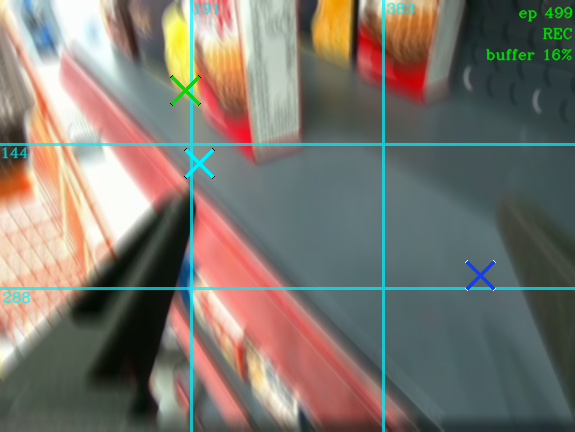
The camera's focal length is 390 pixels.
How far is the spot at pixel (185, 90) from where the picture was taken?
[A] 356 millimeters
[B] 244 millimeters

A

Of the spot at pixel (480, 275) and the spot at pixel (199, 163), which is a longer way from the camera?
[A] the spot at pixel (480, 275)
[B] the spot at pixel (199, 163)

B

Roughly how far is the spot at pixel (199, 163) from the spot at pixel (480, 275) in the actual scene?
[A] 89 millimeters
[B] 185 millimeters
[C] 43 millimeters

B

